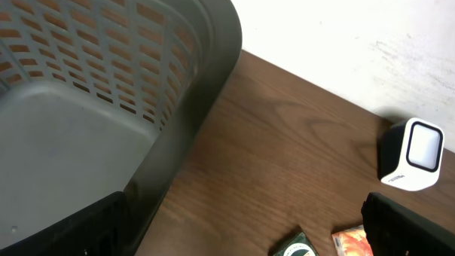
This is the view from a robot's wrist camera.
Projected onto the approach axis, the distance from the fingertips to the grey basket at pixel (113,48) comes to 18.8 cm.
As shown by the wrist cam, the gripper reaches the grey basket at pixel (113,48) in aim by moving up.
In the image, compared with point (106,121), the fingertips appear lower.
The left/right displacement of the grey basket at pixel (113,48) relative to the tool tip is 13.4 cm to the left.
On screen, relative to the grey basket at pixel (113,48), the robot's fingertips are lower.
